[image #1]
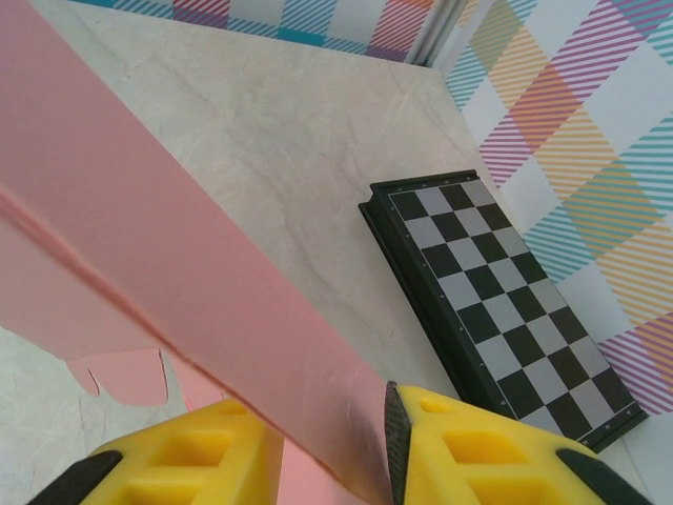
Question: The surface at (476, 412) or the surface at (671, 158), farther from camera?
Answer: surface at (671, 158)

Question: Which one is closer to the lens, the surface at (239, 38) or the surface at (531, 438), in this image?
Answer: surface at (531, 438)

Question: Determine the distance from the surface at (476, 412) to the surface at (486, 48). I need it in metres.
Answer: 0.733

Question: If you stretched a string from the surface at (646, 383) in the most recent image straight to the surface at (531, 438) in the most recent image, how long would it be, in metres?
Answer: 0.499

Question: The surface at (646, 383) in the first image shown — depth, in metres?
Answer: 0.442

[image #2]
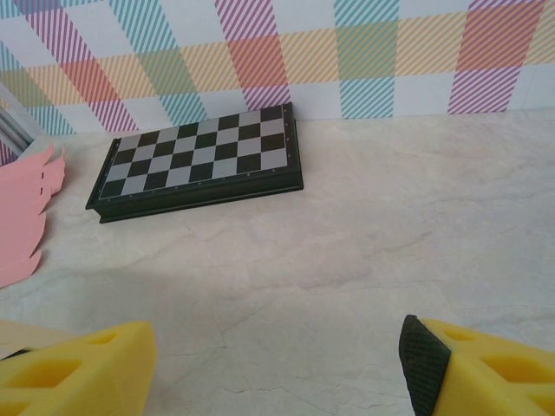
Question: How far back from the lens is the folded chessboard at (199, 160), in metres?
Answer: 0.570

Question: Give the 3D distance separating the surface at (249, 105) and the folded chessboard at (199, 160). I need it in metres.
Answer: 0.154

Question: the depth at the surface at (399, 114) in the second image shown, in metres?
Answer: 0.593

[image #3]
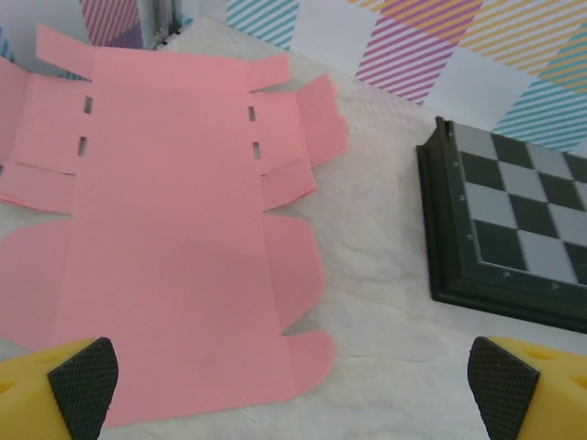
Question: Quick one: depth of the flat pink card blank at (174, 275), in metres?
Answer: 0.251

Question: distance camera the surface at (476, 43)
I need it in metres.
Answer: 0.365

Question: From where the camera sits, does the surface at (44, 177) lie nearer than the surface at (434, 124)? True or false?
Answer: true

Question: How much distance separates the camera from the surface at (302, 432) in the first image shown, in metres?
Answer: 0.077

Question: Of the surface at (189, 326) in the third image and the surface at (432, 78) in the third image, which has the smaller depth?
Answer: surface at (189, 326) in the third image

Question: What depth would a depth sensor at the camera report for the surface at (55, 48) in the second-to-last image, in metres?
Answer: 0.620

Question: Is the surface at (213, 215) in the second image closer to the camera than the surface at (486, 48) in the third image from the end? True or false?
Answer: true

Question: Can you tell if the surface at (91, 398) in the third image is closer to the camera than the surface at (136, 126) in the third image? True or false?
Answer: true

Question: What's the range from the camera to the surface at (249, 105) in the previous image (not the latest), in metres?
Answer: 0.639

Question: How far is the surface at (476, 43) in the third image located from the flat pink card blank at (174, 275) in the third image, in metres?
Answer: 0.368

